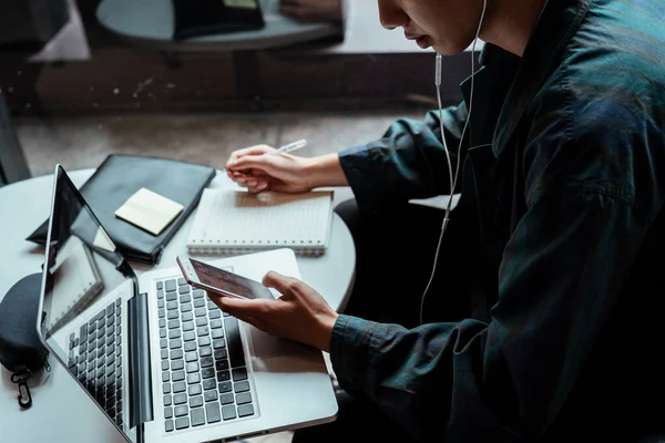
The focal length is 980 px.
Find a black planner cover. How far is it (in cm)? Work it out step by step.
Position in the image: (131, 181)
Edges: (29, 240), (215, 172)
Size in pixels = √((215 − 29)² + (240 − 172)²) = 198 px
True size ≈ 29.1 cm
Distance = focal length × true size ÷ size in pixels = 980 × 29.1 ÷ 198 = 144.0 cm
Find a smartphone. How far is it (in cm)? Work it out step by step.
Position in the image: (221, 280)
Edges: (177, 264), (274, 298)
Size in pixels = √((274 − 177)² + (298 − 264)²) = 103 px
True size ≈ 12.9 cm
Distance = focal length × true size ÷ size in pixels = 980 × 12.9 ÷ 103 = 122.7 cm
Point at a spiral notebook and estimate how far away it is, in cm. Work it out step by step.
Position in the image: (261, 223)
Edges: (192, 226), (331, 218)
Size in pixels = √((331 − 192)² + (226 − 218)²) = 139 px
True size ≈ 19.7 cm
Distance = focal length × true size ÷ size in pixels = 980 × 19.7 ÷ 139 = 138.9 cm
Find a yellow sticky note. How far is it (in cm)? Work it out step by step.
Position in the image: (149, 210)
Edges: (118, 209), (181, 212)
Size in pixels = √((181 − 118)² + (212 − 209)²) = 63 px
True size ≈ 9.0 cm
Distance = focal length × true size ÷ size in pixels = 980 × 9.0 ÷ 63 = 140.0 cm
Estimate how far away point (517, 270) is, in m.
1.070
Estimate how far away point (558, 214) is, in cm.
103.2
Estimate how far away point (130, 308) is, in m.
1.265
